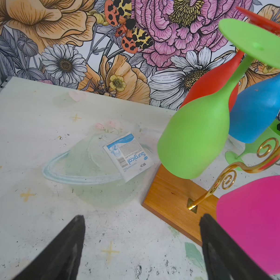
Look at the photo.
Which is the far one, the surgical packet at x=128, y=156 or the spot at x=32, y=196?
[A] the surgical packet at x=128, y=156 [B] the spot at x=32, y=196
A
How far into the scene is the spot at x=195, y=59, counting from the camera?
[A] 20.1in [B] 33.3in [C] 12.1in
A
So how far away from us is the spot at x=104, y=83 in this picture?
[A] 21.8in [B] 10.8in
A
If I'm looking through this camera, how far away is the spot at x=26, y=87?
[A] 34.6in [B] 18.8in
B
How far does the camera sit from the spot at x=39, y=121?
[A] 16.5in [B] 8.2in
A
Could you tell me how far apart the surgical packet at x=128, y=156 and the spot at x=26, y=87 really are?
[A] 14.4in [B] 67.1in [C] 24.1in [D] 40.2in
A
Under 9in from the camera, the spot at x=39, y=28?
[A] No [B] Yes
A
